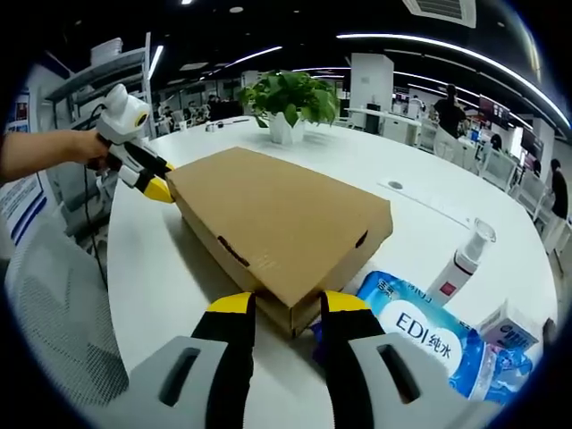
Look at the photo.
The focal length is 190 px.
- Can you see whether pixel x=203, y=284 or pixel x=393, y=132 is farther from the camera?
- Pixel x=393, y=132.
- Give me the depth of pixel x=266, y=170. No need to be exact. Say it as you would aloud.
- Twenty-four centimetres.
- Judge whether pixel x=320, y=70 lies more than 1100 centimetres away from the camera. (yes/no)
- No.
